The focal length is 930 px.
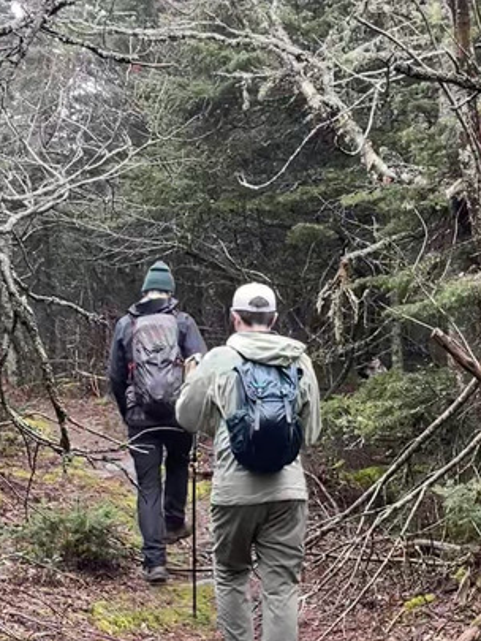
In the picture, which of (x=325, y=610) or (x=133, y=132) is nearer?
(x=325, y=610)

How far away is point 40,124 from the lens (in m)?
13.6

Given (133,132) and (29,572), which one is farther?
(133,132)

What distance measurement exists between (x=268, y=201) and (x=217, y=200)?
4.20 feet

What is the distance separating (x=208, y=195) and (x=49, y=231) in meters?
4.70

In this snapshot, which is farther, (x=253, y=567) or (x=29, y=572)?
(x=29, y=572)

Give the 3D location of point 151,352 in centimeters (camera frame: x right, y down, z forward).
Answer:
(-82, 30, 855)

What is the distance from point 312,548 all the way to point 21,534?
116 inches

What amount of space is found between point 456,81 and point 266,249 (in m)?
12.7

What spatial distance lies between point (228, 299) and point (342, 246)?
4094 mm

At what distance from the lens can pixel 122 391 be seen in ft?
28.6

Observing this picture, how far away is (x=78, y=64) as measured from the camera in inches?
729

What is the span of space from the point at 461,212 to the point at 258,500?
15.1ft

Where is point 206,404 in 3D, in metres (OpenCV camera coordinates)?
(-0.22, 0.54, 5.91)

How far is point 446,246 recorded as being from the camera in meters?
9.97

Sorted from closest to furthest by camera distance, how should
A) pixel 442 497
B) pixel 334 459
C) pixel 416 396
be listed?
pixel 442 497, pixel 416 396, pixel 334 459

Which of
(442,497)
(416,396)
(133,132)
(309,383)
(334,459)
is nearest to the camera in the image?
(309,383)

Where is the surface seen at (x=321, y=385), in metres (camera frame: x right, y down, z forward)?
(1.21, 0.98, 13.82)

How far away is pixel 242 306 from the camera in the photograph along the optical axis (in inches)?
239

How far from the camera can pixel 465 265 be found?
9.54m

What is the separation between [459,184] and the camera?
311 inches

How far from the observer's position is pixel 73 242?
19.7 metres

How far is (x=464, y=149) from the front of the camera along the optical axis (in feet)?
24.2
